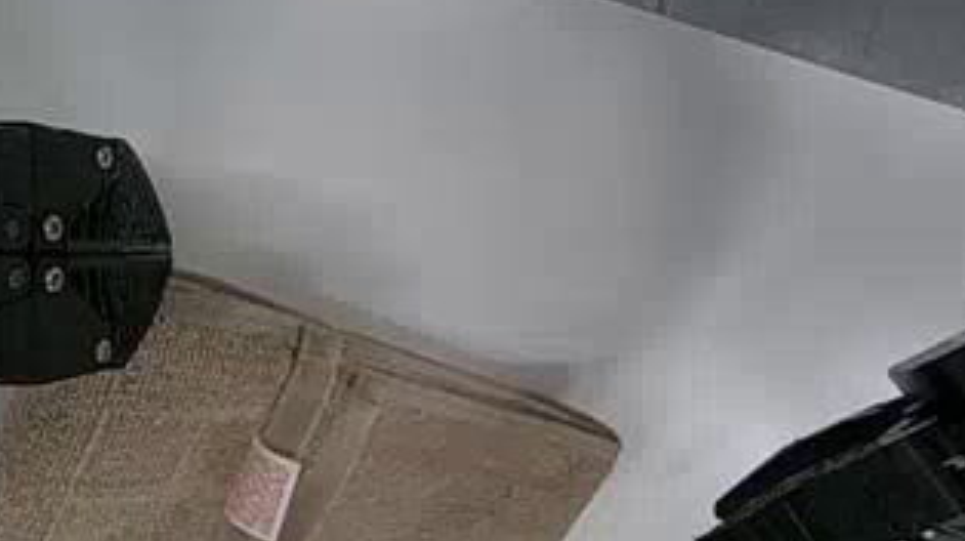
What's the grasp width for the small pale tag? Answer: 2.2 cm.
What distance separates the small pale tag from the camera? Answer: 26.0 cm.
